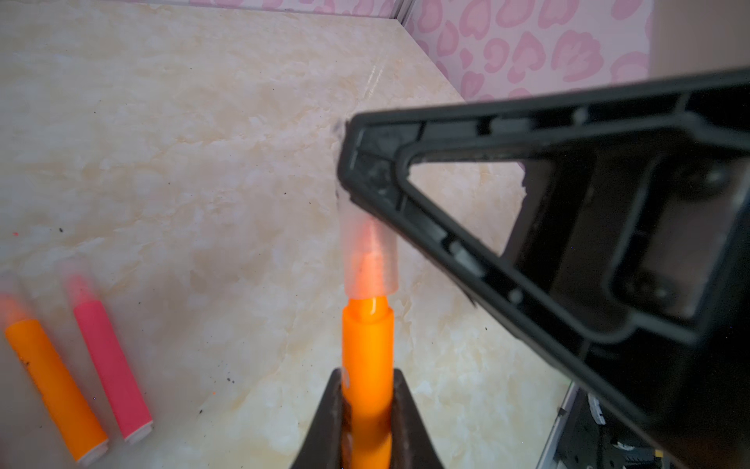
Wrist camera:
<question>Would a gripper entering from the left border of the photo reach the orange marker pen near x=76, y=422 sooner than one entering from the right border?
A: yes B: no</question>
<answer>A</answer>
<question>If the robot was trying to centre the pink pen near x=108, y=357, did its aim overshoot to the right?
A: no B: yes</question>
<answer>B</answer>
